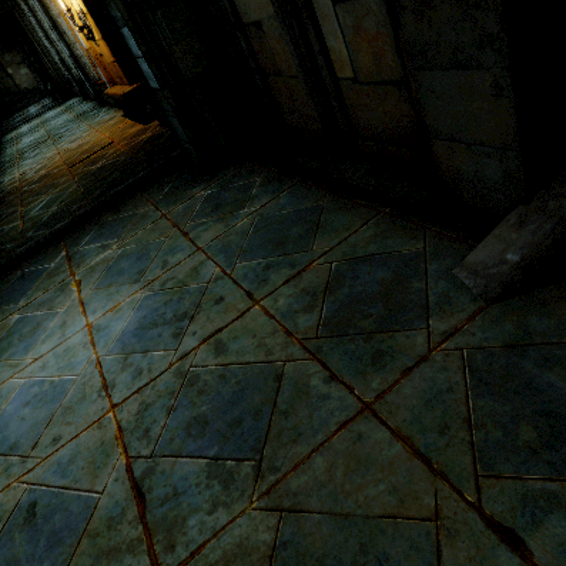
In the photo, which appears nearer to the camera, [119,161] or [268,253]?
[268,253]

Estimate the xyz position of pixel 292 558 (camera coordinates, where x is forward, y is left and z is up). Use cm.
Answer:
(154, -2, -87)

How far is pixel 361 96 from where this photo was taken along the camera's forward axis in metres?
2.74

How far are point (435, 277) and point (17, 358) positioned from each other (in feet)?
9.15

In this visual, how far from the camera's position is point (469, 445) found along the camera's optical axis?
160 cm

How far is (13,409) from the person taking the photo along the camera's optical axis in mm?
2697

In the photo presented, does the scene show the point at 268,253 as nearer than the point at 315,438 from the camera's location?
No

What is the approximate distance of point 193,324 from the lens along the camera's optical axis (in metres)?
2.66

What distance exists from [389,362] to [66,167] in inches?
291

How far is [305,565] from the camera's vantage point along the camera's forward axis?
152 cm

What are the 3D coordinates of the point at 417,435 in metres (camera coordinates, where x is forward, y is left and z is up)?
(1.69, -0.46, -0.52)

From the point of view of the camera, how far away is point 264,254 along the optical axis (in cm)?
292

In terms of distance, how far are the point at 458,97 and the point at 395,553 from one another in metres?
1.68

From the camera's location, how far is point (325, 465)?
1.73 metres

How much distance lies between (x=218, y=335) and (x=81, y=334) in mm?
1155

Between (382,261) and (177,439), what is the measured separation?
4.37 ft

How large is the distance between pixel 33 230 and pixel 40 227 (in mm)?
114

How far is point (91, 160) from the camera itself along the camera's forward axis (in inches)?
285

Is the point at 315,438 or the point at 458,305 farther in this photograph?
the point at 458,305

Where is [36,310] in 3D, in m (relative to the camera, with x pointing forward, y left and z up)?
(3.59, 2.00, -0.21)

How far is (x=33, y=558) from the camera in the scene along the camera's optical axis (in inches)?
74.5

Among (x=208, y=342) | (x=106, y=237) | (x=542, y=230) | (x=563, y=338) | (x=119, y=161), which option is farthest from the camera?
(x=119, y=161)

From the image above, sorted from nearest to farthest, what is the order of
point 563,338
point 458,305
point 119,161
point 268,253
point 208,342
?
point 563,338 → point 458,305 → point 208,342 → point 268,253 → point 119,161
